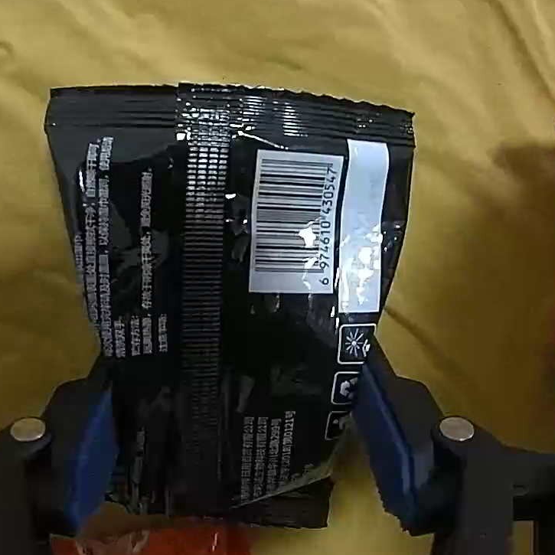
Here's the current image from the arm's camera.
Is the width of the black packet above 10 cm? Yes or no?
No.
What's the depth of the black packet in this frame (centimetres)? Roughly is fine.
About 9 cm.
